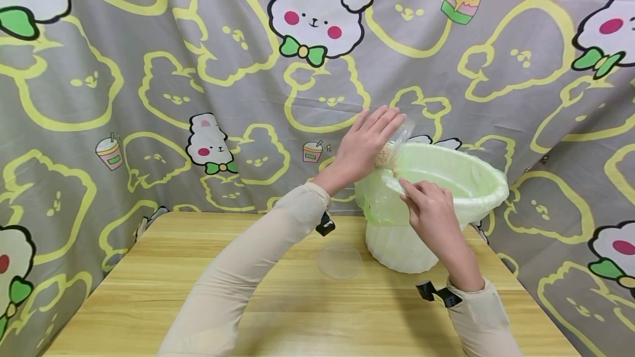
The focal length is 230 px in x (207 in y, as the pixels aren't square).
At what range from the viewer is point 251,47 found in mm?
482

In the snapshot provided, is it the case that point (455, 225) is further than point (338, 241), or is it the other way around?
point (338, 241)

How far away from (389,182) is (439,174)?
0.26 meters

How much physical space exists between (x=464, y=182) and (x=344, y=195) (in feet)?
1.04

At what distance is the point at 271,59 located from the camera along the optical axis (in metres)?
0.49

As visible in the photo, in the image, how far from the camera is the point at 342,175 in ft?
1.20

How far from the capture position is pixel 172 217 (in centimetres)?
71.0

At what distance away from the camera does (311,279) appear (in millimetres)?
563

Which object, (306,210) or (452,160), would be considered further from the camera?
(452,160)

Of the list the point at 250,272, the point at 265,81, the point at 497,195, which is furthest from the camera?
the point at 265,81

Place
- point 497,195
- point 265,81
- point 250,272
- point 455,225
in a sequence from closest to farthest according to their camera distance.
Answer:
point 250,272 < point 455,225 < point 497,195 < point 265,81

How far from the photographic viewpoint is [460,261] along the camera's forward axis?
32.5 centimetres

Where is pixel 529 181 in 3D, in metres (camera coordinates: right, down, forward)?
(0.530, 0.005, 0.575)

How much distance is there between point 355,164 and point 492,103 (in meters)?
0.46

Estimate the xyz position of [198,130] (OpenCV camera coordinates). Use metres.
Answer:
(-0.303, -0.138, 0.585)

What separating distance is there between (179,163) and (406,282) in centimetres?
68.3

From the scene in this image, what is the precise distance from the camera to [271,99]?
55.6 cm

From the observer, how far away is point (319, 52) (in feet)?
1.65

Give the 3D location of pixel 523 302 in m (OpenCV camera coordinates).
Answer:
(0.474, 0.315, 0.532)

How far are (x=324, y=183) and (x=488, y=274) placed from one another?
1.797 feet

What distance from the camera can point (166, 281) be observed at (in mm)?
533

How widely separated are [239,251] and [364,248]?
1.383 ft
